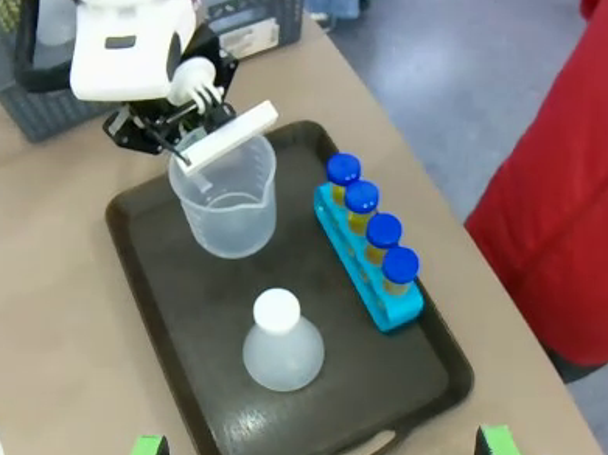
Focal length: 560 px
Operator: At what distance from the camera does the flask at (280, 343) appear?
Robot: roughly 19.2 inches
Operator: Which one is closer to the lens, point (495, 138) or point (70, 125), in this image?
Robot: point (70, 125)
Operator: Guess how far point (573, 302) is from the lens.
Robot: roughly 24.6 inches
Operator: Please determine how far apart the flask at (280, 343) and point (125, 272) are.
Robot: roughly 9.7 inches
